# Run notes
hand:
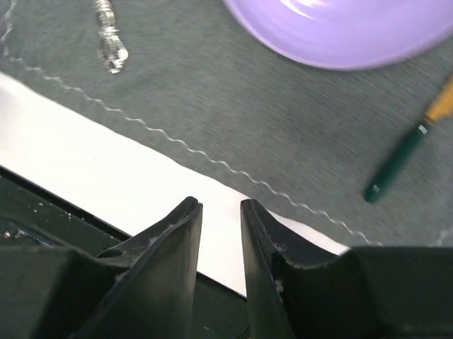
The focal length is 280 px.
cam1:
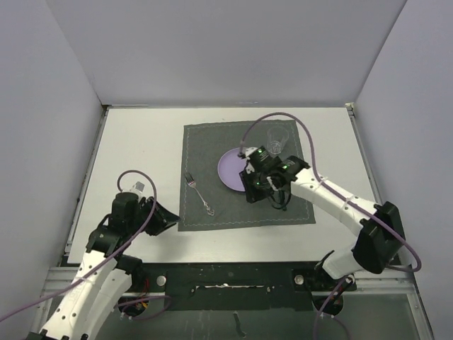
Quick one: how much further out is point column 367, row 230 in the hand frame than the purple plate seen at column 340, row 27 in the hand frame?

0.07 metres

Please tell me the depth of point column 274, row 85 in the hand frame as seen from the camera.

0.24 metres

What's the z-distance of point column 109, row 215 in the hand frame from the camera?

0.32 metres

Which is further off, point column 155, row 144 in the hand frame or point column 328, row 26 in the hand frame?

point column 155, row 144 in the hand frame

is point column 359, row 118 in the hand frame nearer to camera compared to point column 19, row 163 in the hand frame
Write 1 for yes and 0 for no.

1

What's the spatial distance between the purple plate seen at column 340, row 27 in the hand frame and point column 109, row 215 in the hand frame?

0.29 metres

